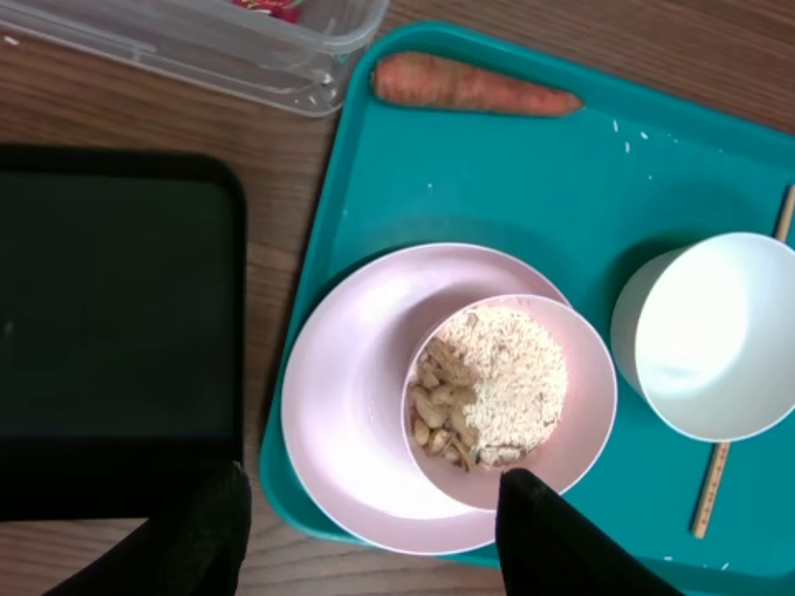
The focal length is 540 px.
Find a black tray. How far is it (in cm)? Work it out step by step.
Position in the image: (45, 262)
Opposite edges: (44, 148), (44, 517)
Size in the image = 517 - 148 = 369 px
True size ≈ 19.9 cm
Depth = focal length · true size / size in the image = 540 · 19.9 / 369 = 29.1 cm
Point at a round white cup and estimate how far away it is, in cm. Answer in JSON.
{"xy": [717, 328], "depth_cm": 34.2}
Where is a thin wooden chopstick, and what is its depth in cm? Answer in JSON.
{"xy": [717, 462], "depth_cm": 35.8}
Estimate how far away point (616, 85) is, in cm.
30.7
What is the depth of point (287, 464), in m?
0.320
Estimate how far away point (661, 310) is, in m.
0.334
